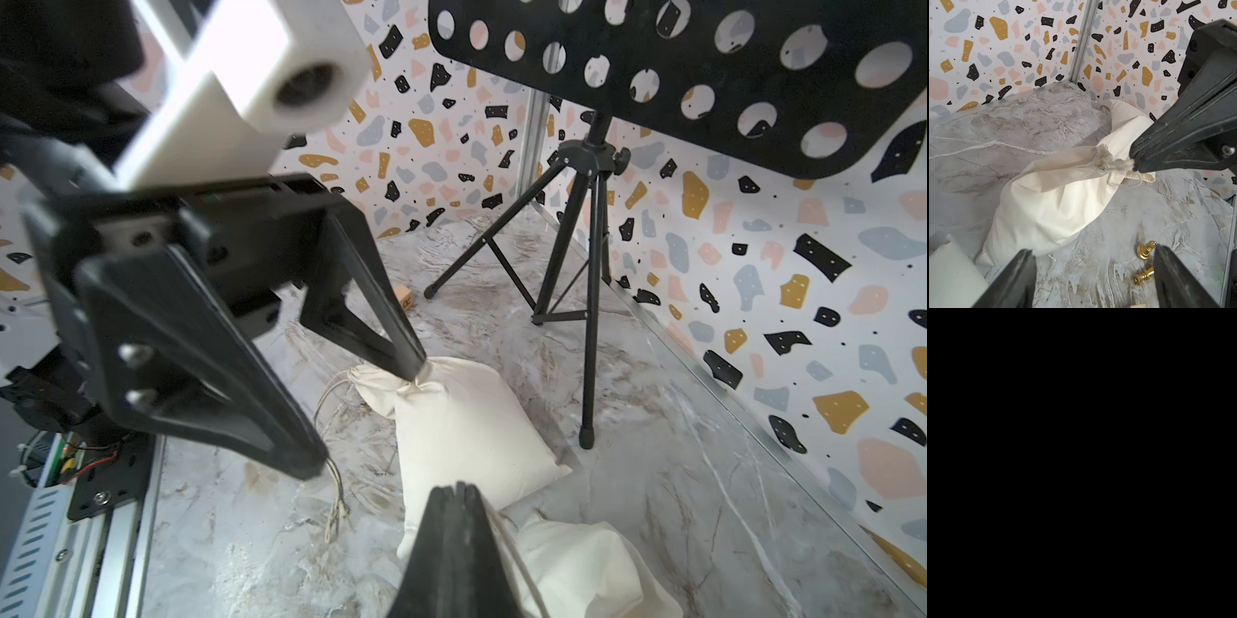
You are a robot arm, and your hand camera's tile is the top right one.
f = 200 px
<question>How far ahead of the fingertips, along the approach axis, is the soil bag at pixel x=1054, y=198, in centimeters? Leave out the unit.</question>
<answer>14</answer>
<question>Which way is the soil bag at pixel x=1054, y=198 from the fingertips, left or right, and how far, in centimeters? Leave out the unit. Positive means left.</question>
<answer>+5</answer>
